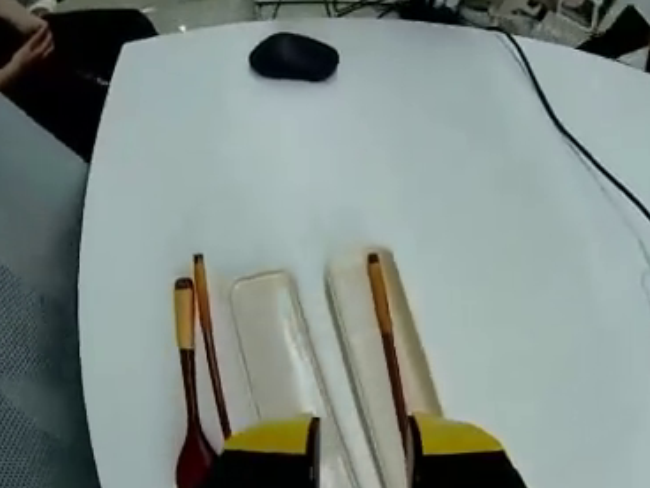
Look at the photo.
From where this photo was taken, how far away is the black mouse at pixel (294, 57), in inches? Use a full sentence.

Along the camera's viewing axis, the black mouse at pixel (294, 57) is 14.7 in out.

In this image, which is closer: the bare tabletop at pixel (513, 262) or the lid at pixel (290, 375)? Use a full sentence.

In the depth comparison of the bare tabletop at pixel (513, 262) and the lid at pixel (290, 375), the closer one is the lid.

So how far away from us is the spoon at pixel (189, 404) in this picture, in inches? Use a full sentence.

Relative to the camera, the spoon at pixel (189, 404) sits at a depth of 9.1 in.

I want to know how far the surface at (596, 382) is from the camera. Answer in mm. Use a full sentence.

The distance between the lens and the surface at (596, 382) is 264 mm.

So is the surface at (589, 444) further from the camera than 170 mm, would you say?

Yes

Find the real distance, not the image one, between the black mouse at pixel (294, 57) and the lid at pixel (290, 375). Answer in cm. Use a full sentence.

Going straight from the black mouse at pixel (294, 57) to the lid at pixel (290, 375) covers 32.0 cm.

